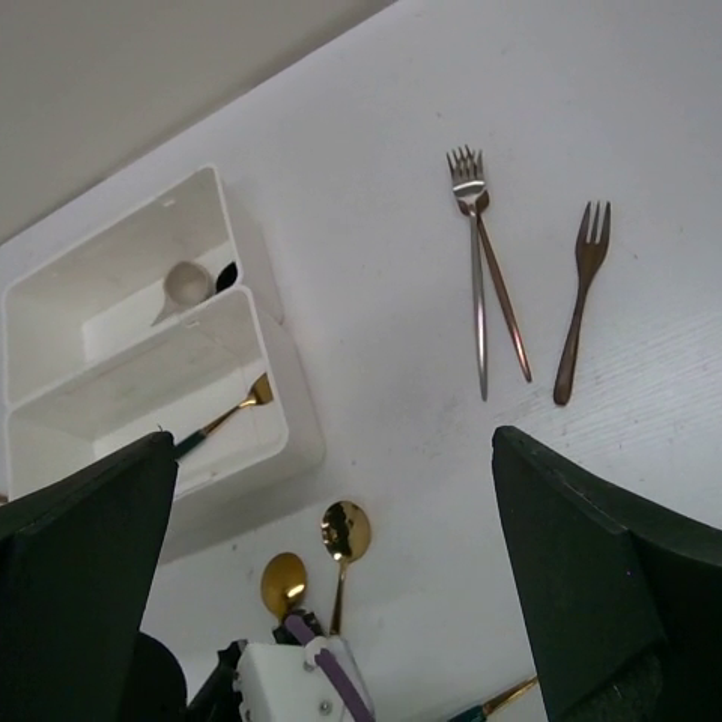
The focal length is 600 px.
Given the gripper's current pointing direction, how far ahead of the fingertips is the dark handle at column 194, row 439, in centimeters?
About 21.6 cm
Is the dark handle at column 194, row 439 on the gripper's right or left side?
Left
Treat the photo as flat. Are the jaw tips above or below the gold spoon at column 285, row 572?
Above
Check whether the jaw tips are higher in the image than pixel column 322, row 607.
Yes
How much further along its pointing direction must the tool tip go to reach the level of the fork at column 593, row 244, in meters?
About 0.284 m
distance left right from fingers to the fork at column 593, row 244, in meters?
Right by 0.193 m
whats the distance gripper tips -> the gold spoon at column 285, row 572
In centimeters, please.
About 36.3 cm
